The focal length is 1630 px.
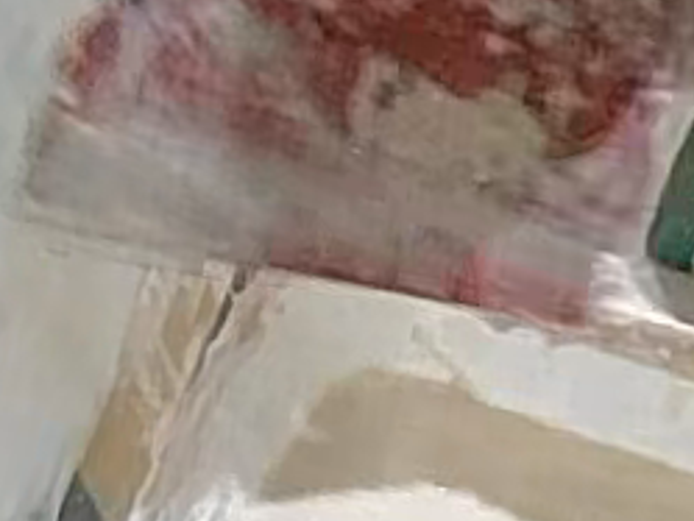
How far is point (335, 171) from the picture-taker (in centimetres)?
31.7

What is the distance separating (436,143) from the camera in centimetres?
31.9

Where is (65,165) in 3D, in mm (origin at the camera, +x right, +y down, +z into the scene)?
(-52, -18, 304)

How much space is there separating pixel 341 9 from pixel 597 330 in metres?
0.099

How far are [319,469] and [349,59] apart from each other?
0.122 m

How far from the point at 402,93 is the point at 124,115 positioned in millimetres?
53

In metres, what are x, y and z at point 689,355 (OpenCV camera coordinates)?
(0.074, 0.020, 0.349)

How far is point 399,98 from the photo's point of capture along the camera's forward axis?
31.2cm

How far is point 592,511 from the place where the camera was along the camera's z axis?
379 mm

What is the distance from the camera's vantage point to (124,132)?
30.1 centimetres

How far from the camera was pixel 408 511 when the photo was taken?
0.383 m

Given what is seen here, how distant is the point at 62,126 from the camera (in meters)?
0.299

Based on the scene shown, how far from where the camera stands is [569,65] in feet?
1.037

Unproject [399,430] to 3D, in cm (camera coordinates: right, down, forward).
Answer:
(1.3, 4.1, 39.4)

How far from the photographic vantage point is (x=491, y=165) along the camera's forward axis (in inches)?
12.78
